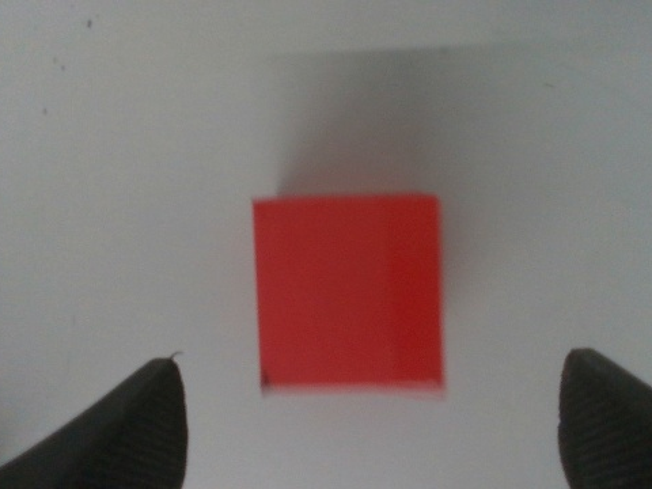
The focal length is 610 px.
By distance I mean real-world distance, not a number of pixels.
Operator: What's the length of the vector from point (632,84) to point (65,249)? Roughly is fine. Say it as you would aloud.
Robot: Twenty centimetres.
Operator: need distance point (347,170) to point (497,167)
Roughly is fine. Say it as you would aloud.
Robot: Five centimetres.
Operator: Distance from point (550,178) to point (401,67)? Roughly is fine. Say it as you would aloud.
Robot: Six centimetres.
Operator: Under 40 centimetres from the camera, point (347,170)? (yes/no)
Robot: Yes.
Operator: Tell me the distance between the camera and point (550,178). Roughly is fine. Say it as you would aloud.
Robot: Twenty-one centimetres.
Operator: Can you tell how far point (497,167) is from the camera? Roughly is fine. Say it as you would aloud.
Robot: Twenty-one centimetres.
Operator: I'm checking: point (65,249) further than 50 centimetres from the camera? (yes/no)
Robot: No.
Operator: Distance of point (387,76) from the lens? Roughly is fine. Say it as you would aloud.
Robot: Twenty-one centimetres.
